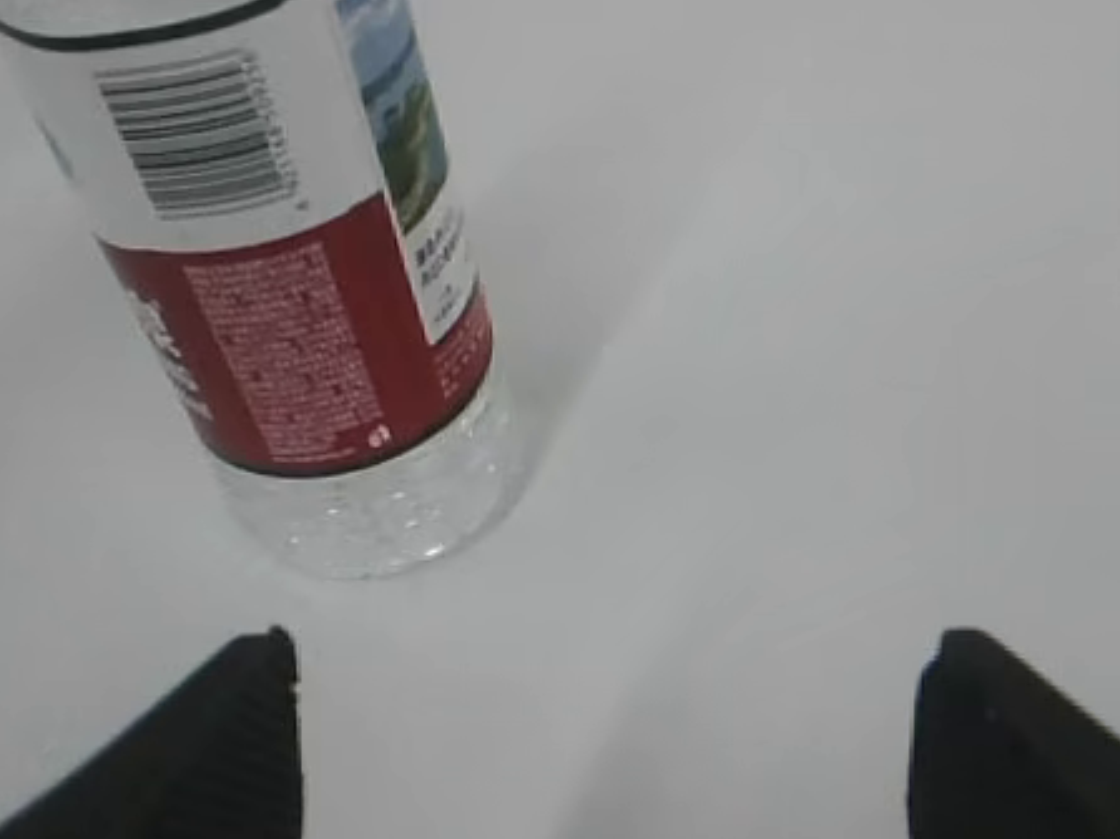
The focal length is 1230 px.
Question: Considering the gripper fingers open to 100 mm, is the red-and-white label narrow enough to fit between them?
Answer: yes

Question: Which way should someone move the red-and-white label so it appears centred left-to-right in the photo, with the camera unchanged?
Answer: right

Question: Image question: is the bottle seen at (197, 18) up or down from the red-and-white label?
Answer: up

